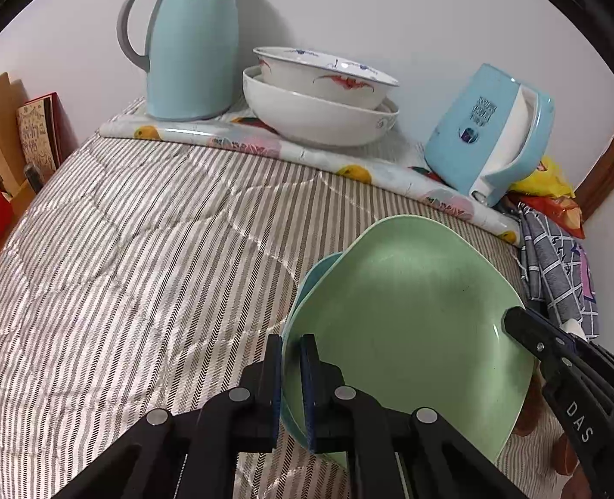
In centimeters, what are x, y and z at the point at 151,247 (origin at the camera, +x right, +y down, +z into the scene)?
(-12.4, -0.4, 18.6)

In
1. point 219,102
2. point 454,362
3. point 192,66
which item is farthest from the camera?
point 219,102

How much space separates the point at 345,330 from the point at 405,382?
0.047 metres

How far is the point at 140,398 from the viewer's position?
123mm

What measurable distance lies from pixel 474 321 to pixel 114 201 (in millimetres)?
315

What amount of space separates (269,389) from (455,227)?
0.303 m

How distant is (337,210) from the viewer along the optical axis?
25.5cm

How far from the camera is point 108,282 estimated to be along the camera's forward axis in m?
0.161

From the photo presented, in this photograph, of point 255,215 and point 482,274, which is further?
point 255,215

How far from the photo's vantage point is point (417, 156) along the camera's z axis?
1.234 ft

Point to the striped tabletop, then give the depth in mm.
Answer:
[122, 255], 177 mm

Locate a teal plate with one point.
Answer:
(315, 273)

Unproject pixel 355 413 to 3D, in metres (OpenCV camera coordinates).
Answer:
(0.015, 0.046, 0.065)

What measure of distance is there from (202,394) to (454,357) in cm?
16.0

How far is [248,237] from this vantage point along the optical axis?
0.213 meters

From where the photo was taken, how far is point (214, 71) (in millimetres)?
262

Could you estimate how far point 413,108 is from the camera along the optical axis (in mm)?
381

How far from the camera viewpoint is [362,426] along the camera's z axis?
59mm

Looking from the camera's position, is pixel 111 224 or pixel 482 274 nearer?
pixel 482 274
